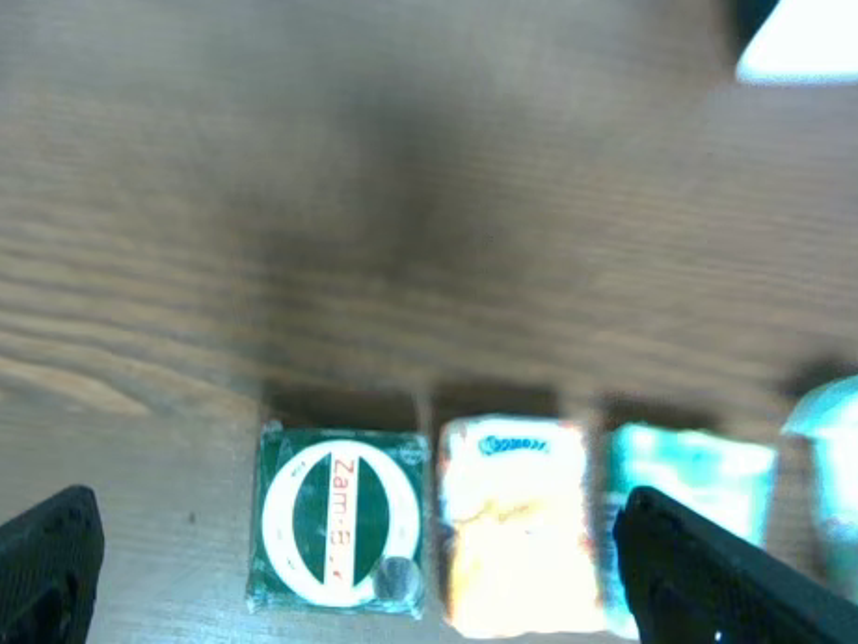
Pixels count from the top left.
Lining my fingers up with the green pack located at (339, 484) takes a sideways move of 5mm to the left.
The straight-line distance between the gripper tips and the teal tissue packet located at (711, 469) is 182mm.
